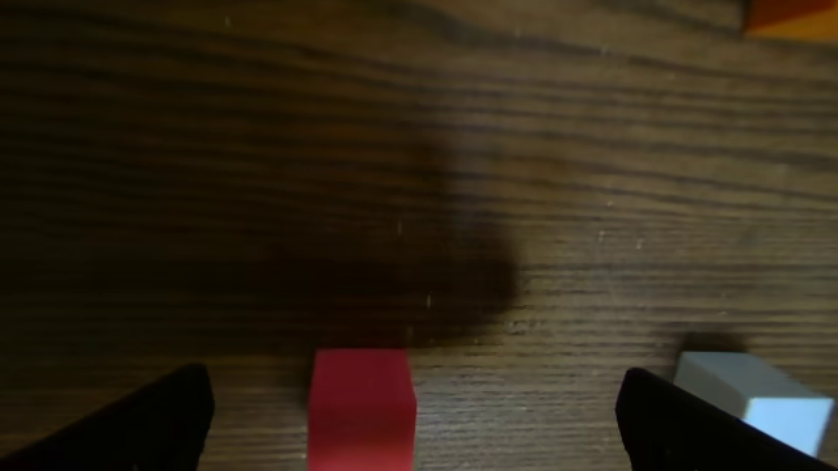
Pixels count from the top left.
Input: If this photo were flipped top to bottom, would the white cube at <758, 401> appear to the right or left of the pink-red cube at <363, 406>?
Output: Right.
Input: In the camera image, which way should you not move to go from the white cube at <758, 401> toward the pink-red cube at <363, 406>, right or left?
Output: Right.
